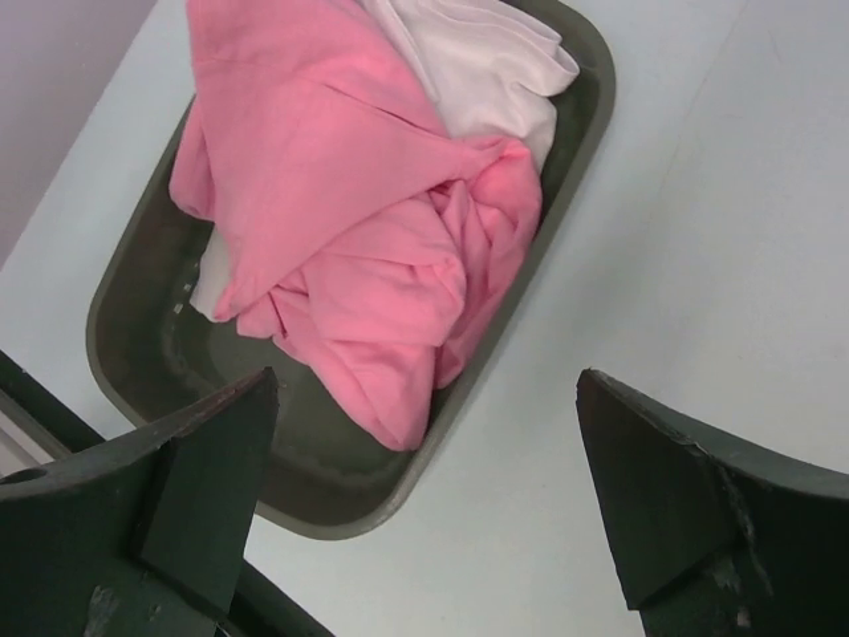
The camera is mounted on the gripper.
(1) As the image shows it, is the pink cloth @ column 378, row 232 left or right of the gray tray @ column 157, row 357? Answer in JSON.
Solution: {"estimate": "right"}
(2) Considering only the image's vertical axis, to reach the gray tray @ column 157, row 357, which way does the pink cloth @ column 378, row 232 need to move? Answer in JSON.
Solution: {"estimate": "down"}
